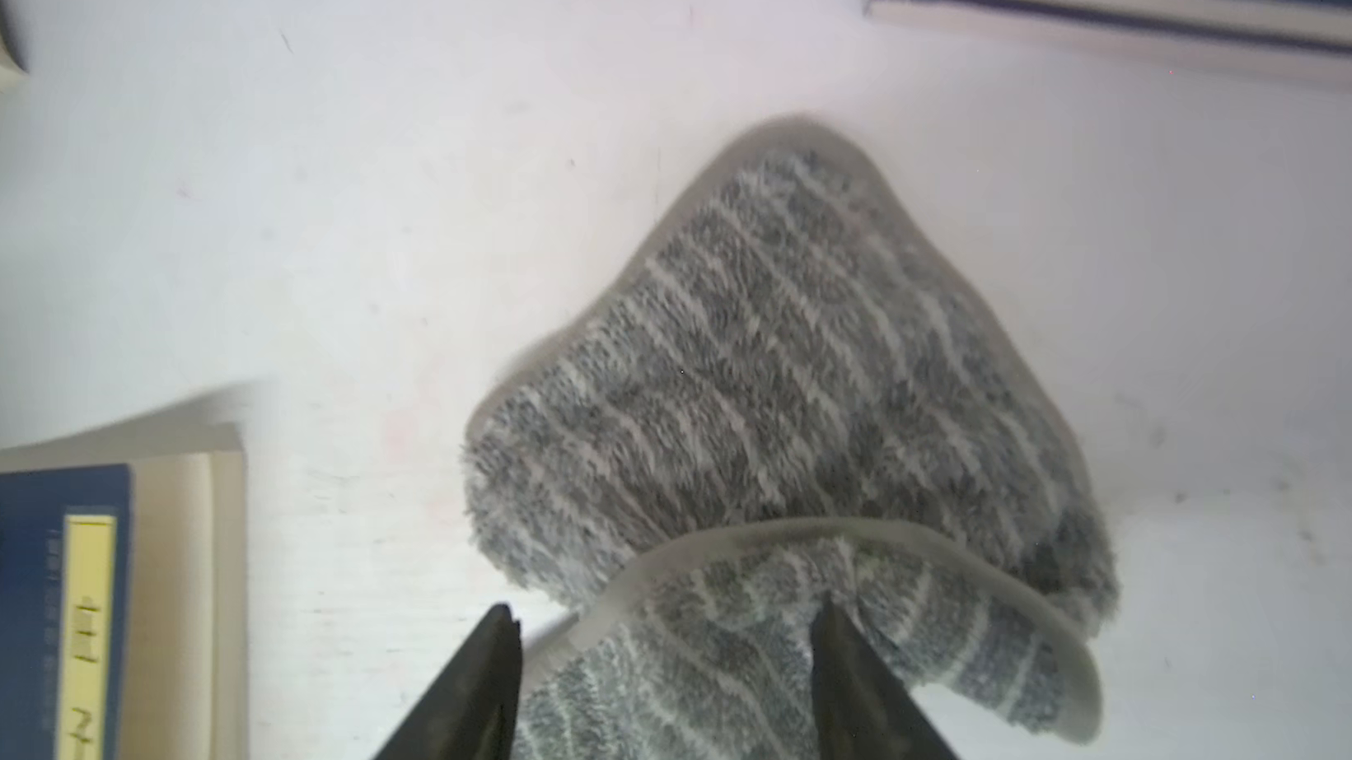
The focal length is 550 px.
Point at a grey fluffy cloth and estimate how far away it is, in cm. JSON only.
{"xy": [784, 432], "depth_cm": 14.2}
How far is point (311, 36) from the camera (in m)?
0.194
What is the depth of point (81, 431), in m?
0.195
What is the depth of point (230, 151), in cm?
19.5
